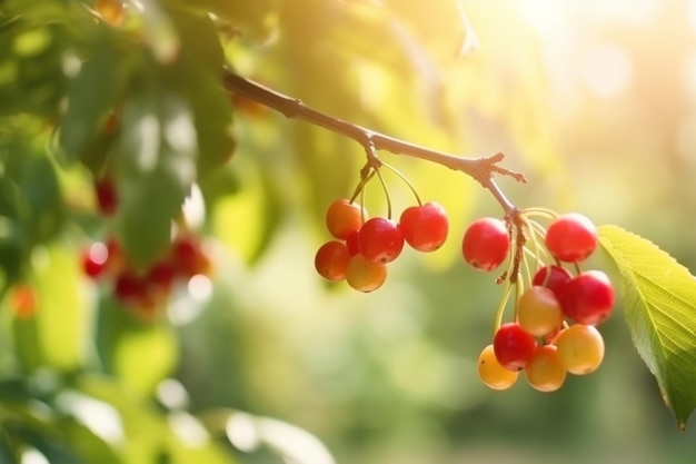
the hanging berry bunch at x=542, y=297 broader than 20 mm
Yes

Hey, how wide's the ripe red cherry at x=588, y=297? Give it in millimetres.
18 mm

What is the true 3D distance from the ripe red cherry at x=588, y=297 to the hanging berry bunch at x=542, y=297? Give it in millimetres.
16 mm

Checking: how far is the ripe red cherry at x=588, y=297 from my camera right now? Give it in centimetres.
56.7 cm

